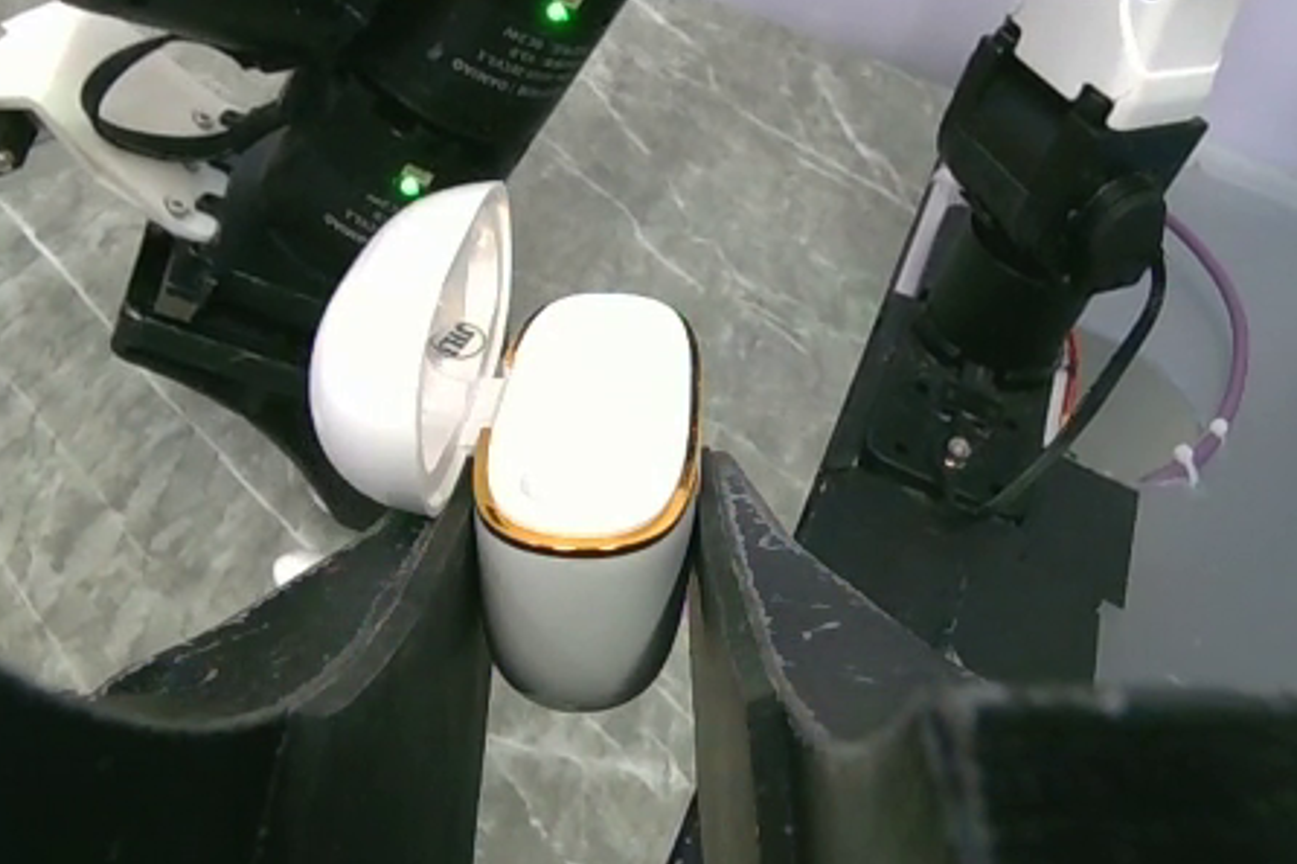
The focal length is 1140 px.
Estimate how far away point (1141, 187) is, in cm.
40.6
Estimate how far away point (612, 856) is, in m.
0.328
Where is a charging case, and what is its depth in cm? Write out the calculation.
Position in the image: (577, 437)
Edge pixels: (378, 233), (678, 600)
Apparent size = sqrt((678 - 378)^2 + (600 - 233)^2) = 474 px
True size: about 5.0 cm
Depth = focal length * true size / apparent size = 1140 * 5.0 / 474 = 12.0 cm
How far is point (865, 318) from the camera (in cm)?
52.9
